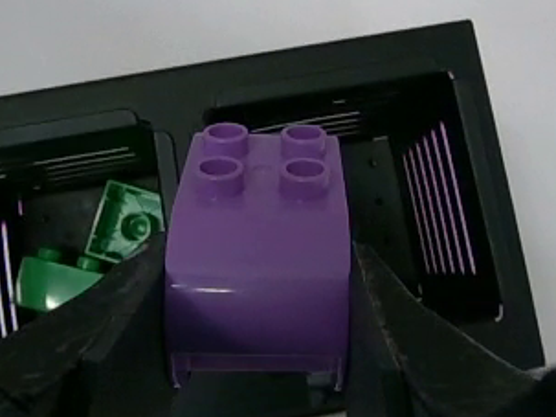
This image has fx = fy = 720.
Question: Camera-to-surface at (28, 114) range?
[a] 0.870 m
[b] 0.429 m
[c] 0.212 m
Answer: c

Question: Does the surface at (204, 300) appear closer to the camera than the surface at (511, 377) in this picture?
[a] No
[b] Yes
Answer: a

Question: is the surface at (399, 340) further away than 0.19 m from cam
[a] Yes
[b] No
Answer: b

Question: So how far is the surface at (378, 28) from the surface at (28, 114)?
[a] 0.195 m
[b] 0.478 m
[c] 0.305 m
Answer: a

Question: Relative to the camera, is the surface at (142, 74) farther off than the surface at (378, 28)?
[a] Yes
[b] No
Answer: b

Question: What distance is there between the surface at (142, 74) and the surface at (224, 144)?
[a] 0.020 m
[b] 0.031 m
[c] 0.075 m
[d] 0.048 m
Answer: c

